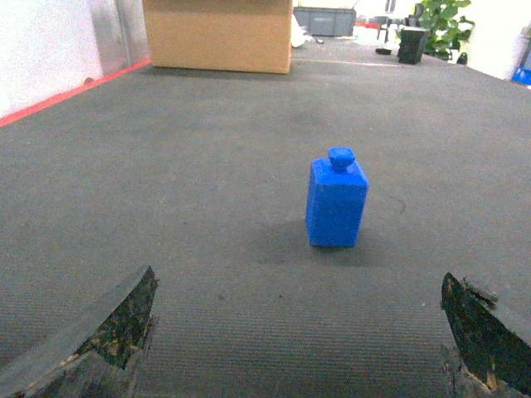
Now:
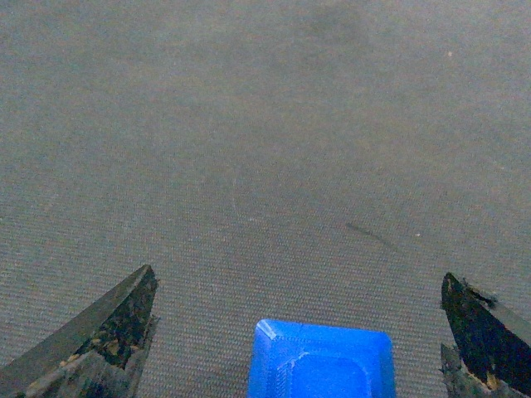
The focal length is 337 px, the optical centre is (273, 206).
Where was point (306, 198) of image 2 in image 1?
hidden
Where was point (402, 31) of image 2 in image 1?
[343, 120]
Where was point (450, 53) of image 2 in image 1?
[371, 128]
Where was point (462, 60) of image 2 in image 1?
[378, 130]
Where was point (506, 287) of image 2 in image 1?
[410, 195]
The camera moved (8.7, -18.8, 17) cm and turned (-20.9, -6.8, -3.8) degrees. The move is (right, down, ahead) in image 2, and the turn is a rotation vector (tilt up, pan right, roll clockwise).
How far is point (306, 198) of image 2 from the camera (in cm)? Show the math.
In image 1: hidden, so can't triangulate
Depth ~ 21.9 cm
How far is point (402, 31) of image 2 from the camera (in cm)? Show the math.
In image 1: (343, 120)
Lens distortion: small
Corrected for the turn = (343, 120) rotated by (20.9, 6.8, 3.8) degrees = (416, -31)
Parallax in y = -31 - 31 = -62 px
Pixels from centre = -31 - 206 = -237 px
Depth = (focal length * move down - pixels from centre * move ahead) / parallax = (337 * (-18.8) - (-237) * 17) / (-62) = (-6335.6 - (-4029)) / (-62) = -2306.6 / (-62) = 37.2 cm
